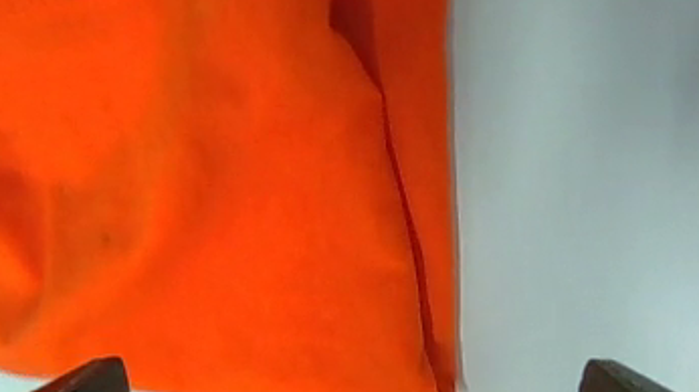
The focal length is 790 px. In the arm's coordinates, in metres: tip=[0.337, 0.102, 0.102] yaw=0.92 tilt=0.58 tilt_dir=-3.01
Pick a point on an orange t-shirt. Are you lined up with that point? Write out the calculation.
Orange t-shirt: at (146, 136)
Spot straight below the gripper: (484, 211)
Gap right in the picture ≈ -0.093 m
Gap up in the picture ≈ 0.017 m
Picture right, in the arm's axes = (cos(yaw), sin(yaw)) = (cos(0.92), sin(0.92)) = (0.606, 0.796)
Picture up, in the arm's axes = (-sin(yaw), cos(yaw)) = (-0.796, 0.606)
Move = gap right × picture right + gap up × picture up = -0.093 × (0.606, 0.796) + 0.017 × (-0.796, 0.606) = (-0.070, -0.064) m
Goal = tip + move = (0.337, 0.102) + (-0.070, -0.064) = (0.267, 0.038) m
Length of the move = √((-0.070)² + (-0.064)²) = 0.095 m
Lined up (within 0.02 m)? 0.095 ≥ 0.02, so no
